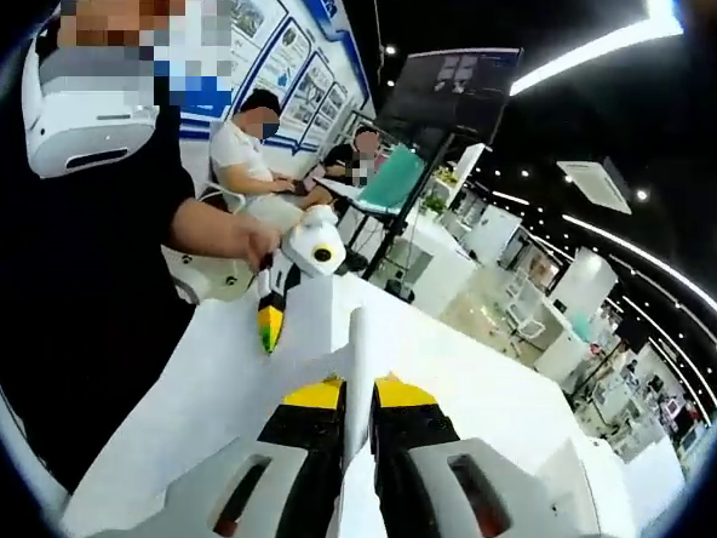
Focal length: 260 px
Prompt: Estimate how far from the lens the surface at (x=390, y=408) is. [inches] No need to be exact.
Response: 3 in

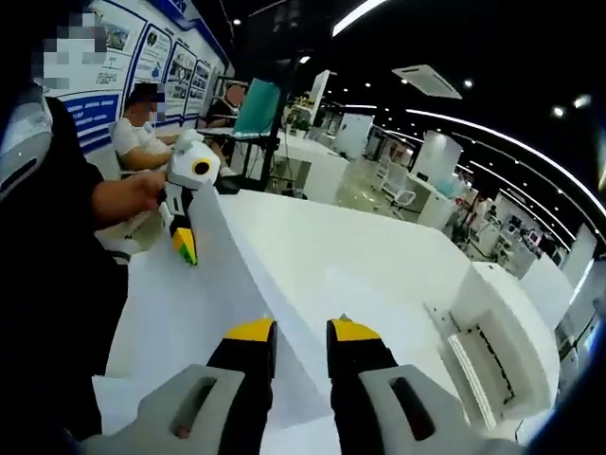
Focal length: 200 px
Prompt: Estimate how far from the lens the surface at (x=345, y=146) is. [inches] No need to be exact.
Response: 103 in

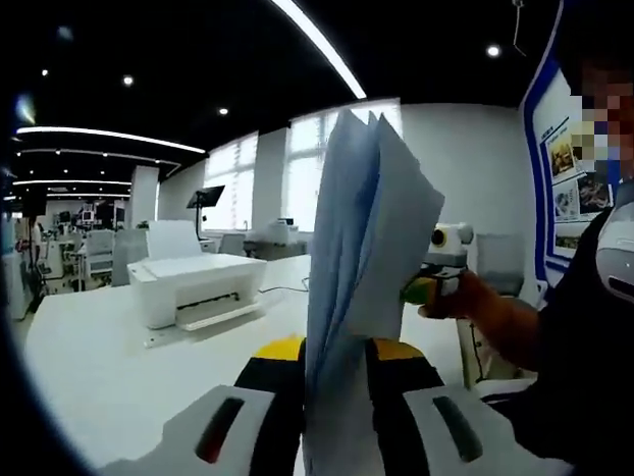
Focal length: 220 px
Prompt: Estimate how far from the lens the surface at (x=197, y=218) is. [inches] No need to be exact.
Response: 101 in

